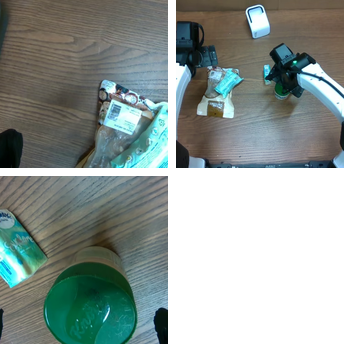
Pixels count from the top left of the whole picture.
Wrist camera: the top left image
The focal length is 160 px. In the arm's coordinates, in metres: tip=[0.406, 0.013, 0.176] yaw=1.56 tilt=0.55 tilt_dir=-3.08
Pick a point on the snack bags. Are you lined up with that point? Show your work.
Snack bags: pixel (138, 136)
Where the gripper would land: (101, 113)
Offset right in the picture ≈ 0.054 m
Offset up in the picture ≈ -0.033 m
Picture right, in the arm's axes = (cos(yaw), sin(yaw)) = (cos(1.56), sin(1.56)) = (0.011, 1.000)
Picture up, in the arm's axes = (-sin(yaw), cos(yaw)) = (-1.000, 0.011)
Move = offset right × picture right + offset up × picture up = 0.054 × (0.011, 1.000) + (-0.033) × (-1.000, 0.011) = (0.034, 0.054) m
Target = tip + move = (0.406, 0.013) + (0.034, 0.054) = (0.440, 0.067) m
Distance to move = √(0.034² + 0.054²) = 0.064 m
Lined up (within 0.02 m)? 0.064 ≥ 0.02, so no
